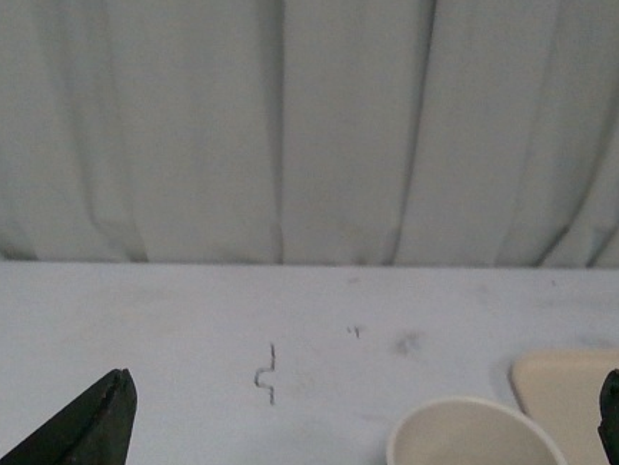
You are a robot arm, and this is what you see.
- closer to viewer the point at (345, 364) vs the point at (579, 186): the point at (345, 364)
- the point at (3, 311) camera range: 54 centimeters
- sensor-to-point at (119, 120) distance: 51 centimeters
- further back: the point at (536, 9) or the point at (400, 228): the point at (400, 228)
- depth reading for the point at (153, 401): 44 centimeters
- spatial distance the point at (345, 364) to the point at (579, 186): 29 centimeters
